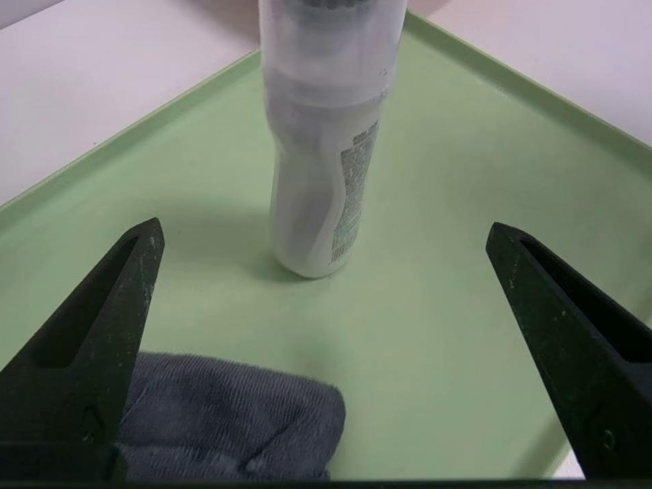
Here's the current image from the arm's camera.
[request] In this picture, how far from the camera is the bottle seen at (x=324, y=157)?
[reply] About 14.2 centimeters.
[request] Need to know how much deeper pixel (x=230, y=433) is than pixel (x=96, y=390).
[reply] About 6.6 centimeters.
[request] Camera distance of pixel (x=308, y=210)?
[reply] About 17.2 centimeters.
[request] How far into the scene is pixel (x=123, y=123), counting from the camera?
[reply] About 27.1 centimeters.
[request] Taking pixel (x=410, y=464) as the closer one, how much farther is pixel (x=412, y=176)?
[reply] About 7.5 centimeters.
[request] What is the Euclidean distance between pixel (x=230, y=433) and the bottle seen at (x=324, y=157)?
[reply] About 9.5 centimeters.
